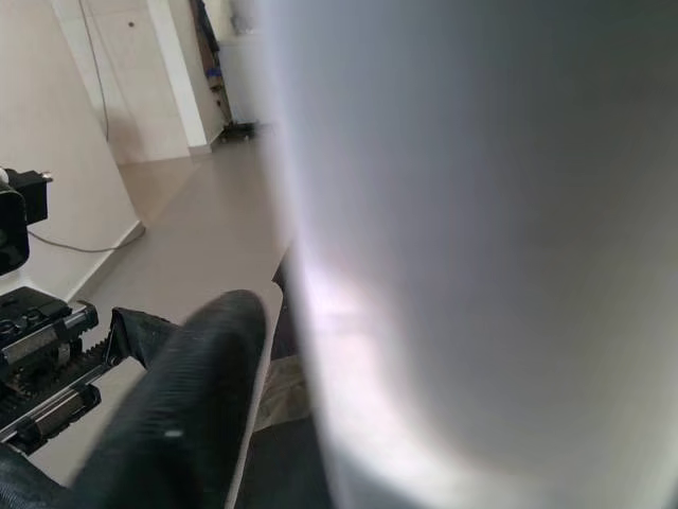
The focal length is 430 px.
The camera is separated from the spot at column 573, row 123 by 0.079 m.
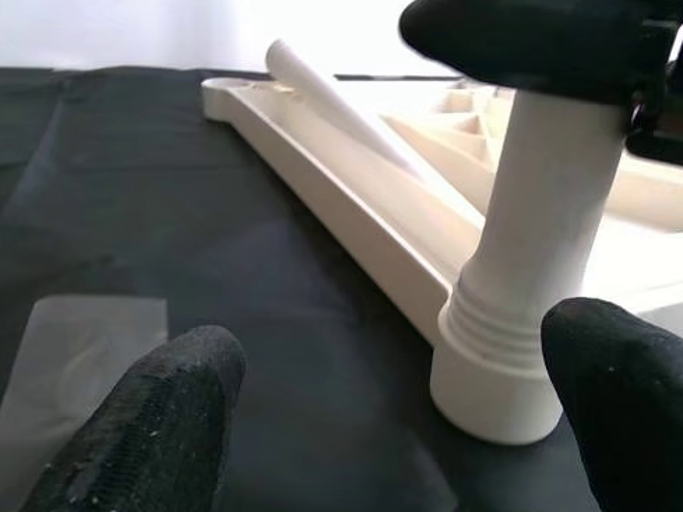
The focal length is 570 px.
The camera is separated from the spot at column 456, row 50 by 0.147 m.
